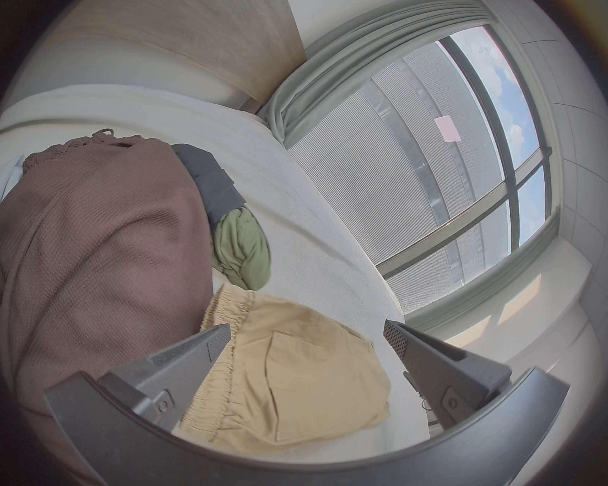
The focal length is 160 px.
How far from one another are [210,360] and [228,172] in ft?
1.164

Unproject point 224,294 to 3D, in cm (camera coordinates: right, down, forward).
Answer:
(-7.0, 4.5, 13.3)

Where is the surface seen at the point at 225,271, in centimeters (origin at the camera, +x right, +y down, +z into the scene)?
(-10.6, 3.9, 20.9)

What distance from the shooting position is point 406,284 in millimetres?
1401

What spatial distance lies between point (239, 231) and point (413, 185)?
4.383 feet

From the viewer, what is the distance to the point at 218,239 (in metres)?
0.200

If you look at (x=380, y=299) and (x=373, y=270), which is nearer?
(x=380, y=299)

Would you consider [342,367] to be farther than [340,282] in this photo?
No

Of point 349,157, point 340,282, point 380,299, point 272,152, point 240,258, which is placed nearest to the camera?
point 240,258

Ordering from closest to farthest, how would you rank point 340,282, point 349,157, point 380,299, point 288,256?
point 288,256, point 340,282, point 380,299, point 349,157

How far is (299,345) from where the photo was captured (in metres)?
0.201

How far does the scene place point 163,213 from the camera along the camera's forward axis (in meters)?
0.117

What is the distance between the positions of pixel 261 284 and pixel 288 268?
10.5 cm

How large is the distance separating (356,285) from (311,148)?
3.110 ft

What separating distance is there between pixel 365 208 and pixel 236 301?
125.7 cm

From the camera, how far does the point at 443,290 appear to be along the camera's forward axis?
138.8 cm

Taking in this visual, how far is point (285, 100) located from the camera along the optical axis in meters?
0.731

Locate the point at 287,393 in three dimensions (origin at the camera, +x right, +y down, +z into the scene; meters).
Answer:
(-0.019, 0.169, 0.144)

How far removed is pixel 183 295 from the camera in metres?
0.127

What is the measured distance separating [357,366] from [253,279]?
27.6 centimetres

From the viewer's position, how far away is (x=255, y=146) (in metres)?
0.540

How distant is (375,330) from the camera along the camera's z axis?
0.539m
